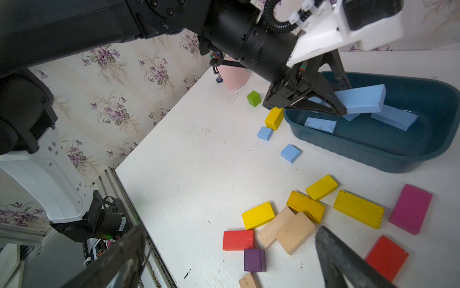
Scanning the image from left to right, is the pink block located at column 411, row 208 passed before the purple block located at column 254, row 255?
no

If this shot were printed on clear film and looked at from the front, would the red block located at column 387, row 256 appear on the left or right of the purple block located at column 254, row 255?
right

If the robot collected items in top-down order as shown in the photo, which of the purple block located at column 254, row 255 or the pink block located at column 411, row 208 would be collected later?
the purple block

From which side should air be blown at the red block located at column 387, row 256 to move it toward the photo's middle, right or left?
right

